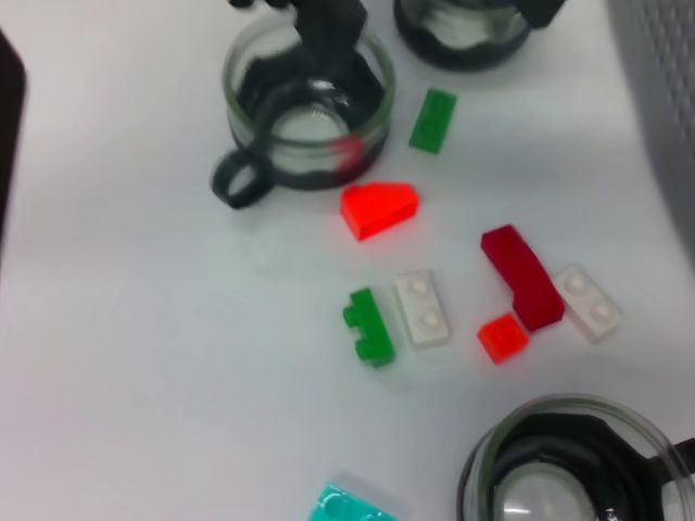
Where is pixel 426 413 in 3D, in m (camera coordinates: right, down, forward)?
(0.030, 0.063, 0.276)

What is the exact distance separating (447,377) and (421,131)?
122mm

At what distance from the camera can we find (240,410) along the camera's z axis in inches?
10.75

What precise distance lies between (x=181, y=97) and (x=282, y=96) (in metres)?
0.056

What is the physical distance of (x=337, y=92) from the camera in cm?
32.3

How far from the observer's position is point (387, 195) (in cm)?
30.3

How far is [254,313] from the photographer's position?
29.1 centimetres

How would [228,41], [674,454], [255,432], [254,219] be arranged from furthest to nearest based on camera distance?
1. [228,41]
2. [254,219]
3. [255,432]
4. [674,454]

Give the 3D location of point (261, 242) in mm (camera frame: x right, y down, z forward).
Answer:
(-43, -10, 306)

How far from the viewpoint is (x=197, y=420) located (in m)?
0.271

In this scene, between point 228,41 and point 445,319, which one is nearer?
point 445,319

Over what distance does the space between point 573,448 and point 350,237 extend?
5.19 inches

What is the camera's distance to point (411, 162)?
0.328 meters

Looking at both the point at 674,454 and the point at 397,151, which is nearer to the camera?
the point at 674,454

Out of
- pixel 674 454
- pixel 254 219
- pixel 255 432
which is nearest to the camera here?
pixel 674 454

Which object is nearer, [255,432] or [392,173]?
[255,432]

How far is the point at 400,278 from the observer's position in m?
0.295

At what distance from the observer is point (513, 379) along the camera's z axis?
28.4 centimetres

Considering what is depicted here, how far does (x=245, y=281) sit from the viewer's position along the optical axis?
0.297 m

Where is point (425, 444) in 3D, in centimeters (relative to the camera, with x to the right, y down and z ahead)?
(2.9, 7.4, 27.1)

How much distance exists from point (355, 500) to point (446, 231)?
0.129 metres

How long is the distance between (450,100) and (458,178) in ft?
0.136

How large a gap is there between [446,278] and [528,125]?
0.098 m
